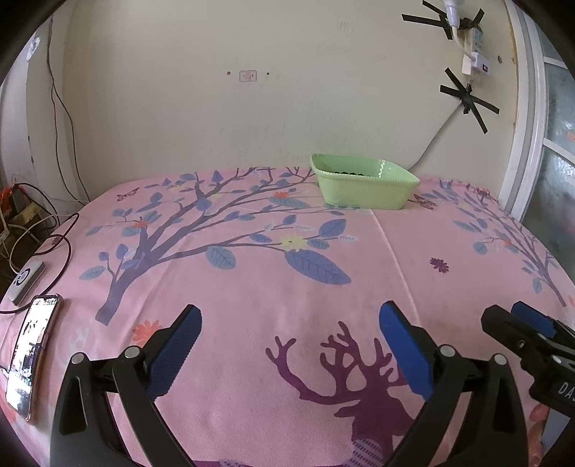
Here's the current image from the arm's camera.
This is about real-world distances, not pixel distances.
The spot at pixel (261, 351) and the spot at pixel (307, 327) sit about 1.5in from each other.
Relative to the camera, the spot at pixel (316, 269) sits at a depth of 8.3in.
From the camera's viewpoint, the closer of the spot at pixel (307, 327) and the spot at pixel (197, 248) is the spot at pixel (307, 327).
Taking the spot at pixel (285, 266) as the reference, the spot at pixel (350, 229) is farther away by 2.2in.
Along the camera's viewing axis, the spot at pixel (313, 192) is 14.6in out.
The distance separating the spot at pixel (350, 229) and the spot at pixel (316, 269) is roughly 3.5in.
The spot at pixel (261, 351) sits 5.6in from the camera.
